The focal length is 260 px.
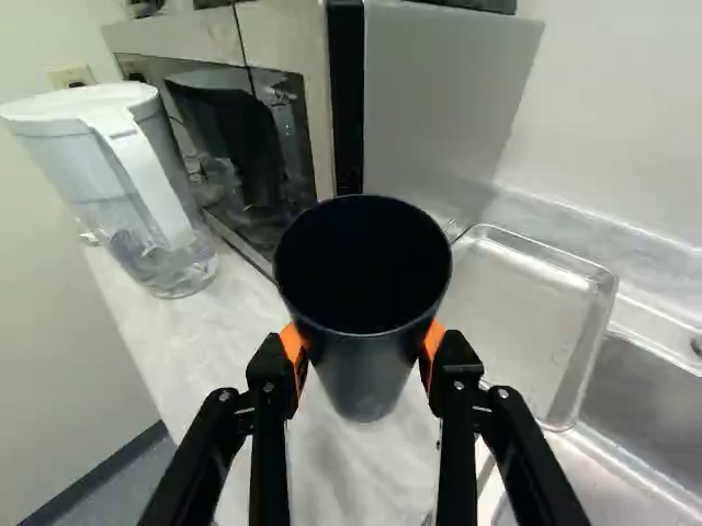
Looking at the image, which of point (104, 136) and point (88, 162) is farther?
point (88, 162)

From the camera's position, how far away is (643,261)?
0.38 metres

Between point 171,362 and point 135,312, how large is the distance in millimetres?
120

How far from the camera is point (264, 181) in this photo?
11.71 inches

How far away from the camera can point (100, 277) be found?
42.2 centimetres

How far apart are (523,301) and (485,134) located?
0.24 m

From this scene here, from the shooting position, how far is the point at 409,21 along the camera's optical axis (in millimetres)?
157

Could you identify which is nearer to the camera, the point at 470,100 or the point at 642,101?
the point at 470,100

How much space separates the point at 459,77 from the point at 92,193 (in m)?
0.38

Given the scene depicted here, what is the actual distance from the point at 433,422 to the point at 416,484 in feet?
0.19

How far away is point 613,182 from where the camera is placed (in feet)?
1.25

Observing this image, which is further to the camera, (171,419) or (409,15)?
(171,419)

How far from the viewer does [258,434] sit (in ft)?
0.33

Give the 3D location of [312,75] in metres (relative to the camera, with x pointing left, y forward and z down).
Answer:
(0.028, 0.151, -0.118)

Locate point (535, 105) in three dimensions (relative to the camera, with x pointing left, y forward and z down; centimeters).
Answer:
(-27.6, 40.1, -26.7)

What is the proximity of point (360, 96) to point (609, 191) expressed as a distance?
17.67 inches

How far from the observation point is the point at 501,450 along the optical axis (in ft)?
0.36

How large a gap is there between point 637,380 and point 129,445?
1.38m

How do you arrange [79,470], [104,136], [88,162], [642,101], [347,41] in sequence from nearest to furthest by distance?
[347,41] → [104,136] → [88,162] → [642,101] → [79,470]

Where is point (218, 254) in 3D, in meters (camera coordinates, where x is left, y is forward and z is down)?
(0.252, 0.462, -0.036)

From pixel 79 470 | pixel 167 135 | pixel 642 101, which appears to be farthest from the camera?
pixel 79 470

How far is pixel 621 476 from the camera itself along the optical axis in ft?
0.78

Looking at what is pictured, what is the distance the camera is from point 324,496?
22.9cm
